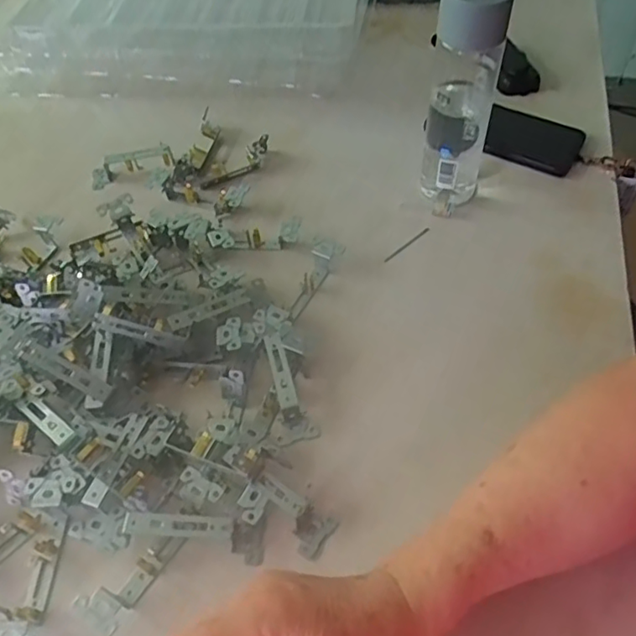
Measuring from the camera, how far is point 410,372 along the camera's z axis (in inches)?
17.95

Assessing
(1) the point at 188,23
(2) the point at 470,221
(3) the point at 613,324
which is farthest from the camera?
(1) the point at 188,23

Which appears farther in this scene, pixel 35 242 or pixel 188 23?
pixel 188 23

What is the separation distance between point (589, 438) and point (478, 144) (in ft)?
1.06

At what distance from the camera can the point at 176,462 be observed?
424mm

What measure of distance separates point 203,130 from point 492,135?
321 millimetres

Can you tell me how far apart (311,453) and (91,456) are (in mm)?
155

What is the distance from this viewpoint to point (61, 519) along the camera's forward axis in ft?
1.35

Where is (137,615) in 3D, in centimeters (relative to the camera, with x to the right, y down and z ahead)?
(-11.3, 18.8, 37.2)

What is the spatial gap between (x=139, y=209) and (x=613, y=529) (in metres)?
0.51

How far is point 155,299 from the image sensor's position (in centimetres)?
48.4

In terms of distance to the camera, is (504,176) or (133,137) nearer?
(504,176)

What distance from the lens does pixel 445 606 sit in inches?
11.98

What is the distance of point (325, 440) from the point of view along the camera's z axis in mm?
435

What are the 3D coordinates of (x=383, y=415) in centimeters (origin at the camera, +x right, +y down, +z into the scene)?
(5.1, 7.5, 43.9)

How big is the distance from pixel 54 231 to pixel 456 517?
0.45m

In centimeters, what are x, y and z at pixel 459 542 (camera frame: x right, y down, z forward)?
(8.0, 12.6, 32.2)

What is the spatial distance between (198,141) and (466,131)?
0.29m

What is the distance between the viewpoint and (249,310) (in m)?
0.51

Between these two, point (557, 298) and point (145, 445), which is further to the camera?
point (557, 298)

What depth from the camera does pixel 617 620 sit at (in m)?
0.35

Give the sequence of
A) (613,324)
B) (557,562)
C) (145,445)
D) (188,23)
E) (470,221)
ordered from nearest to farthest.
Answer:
(557,562) → (145,445) → (613,324) → (470,221) → (188,23)

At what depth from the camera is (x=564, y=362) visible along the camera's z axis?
0.45 metres
